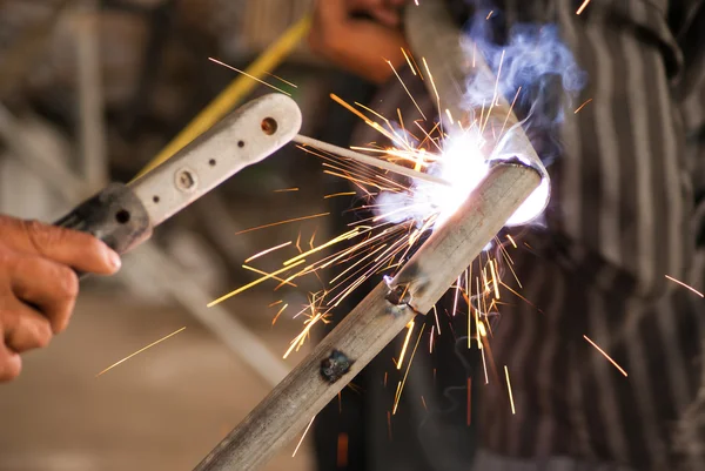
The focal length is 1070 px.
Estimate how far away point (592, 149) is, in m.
0.715
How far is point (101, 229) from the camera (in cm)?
66.9
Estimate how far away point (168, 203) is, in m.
0.652
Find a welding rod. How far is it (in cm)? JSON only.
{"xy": [368, 160], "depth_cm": 63.4}
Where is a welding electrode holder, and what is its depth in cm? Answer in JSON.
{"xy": [187, 173], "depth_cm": 64.2}
